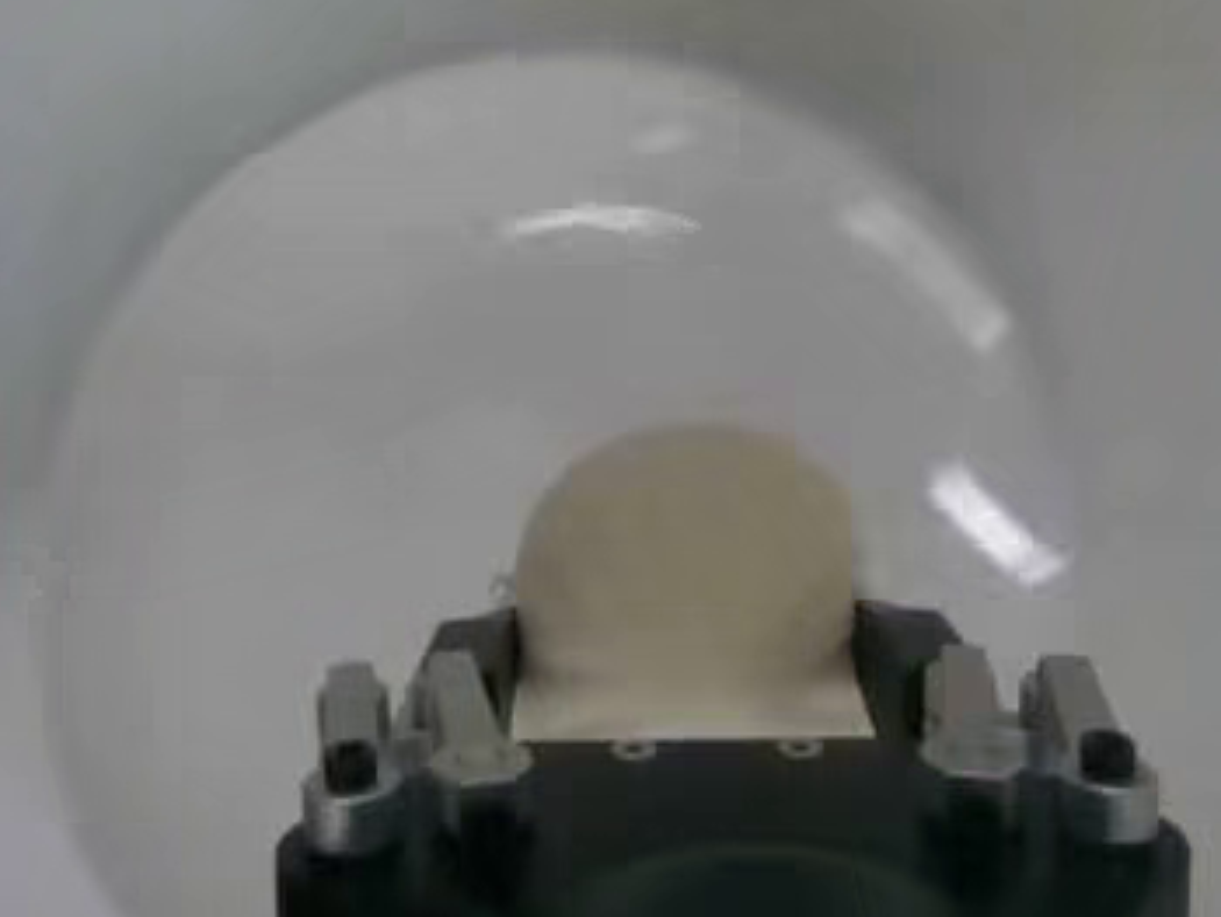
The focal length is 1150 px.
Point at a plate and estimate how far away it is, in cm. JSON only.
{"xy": [280, 444], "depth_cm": 33.4}
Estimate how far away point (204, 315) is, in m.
0.317
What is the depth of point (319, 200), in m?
0.318
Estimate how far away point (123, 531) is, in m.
0.318
